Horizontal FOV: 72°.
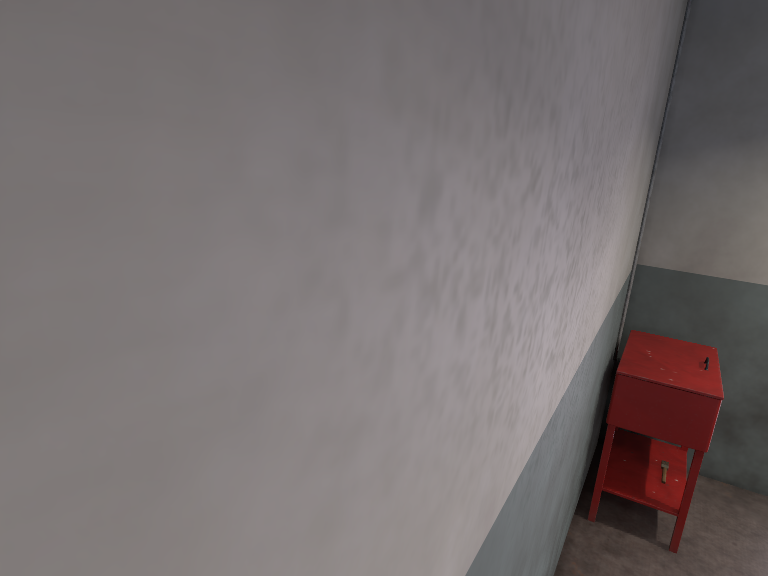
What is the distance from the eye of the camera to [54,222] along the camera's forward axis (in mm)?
170

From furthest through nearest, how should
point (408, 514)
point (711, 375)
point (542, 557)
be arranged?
point (711, 375) → point (542, 557) → point (408, 514)

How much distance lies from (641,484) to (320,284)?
3.06m

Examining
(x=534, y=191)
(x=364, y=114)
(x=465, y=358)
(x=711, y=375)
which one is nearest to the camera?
(x=364, y=114)

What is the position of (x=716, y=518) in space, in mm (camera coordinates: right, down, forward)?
(1834, 1271, 2931)

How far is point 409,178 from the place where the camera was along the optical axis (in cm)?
38.1

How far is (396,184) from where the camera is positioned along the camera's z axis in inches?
14.41

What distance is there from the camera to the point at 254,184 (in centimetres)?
24.5

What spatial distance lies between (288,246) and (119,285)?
0.316ft

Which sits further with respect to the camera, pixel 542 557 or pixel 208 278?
pixel 542 557

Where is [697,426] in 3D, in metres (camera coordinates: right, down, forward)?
(1.456, 0.643, 2.468)

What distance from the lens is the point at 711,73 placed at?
9.459ft

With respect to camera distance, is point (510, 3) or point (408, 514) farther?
point (408, 514)

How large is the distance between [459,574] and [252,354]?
2.147 ft

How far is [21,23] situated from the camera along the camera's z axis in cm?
15.1

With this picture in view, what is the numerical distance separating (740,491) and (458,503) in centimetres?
336.9

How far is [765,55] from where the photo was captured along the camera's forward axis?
2.76 m

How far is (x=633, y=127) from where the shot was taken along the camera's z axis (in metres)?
1.63

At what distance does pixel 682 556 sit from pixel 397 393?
2913mm

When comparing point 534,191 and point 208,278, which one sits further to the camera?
point 534,191

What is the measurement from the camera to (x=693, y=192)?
3036mm

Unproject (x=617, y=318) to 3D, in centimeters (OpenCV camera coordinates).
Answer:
(124.0, 16.2, 282.1)

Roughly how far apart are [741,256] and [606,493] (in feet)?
5.07
